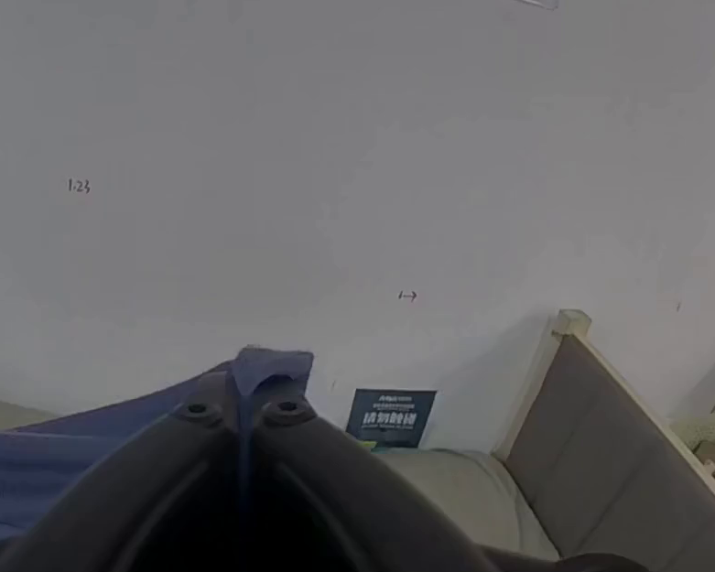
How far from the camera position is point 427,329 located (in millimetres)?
1037

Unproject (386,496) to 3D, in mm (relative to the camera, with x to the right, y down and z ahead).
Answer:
(5, 32, 77)

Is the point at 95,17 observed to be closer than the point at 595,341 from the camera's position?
Yes

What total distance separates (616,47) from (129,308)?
1047 mm

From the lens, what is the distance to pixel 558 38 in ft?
2.765

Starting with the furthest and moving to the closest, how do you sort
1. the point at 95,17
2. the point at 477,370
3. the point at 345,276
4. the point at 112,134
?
1. the point at 477,370
2. the point at 345,276
3. the point at 112,134
4. the point at 95,17

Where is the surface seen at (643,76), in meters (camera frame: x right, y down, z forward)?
(0.610, -0.387, 0.925)

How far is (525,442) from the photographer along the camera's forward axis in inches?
37.47

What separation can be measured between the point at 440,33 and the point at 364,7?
0.139 m

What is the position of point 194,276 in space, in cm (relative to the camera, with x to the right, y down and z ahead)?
(-27.8, -1.1, 86.5)

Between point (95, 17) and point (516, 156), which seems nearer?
point (95, 17)

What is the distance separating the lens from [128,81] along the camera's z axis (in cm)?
69.2

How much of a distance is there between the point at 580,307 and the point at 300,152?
0.732 meters

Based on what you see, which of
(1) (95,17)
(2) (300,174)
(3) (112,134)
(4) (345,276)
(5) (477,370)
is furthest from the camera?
(5) (477,370)

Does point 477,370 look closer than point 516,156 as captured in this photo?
No

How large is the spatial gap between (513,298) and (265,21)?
72.1 centimetres

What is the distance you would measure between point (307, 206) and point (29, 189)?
0.471m

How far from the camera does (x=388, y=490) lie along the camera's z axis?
7.8cm

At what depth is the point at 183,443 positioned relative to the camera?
8.7 cm

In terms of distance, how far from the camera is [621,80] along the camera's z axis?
2.999 feet

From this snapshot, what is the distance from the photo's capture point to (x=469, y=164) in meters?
0.902

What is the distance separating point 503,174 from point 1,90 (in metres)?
0.885

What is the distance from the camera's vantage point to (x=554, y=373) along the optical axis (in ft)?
3.024
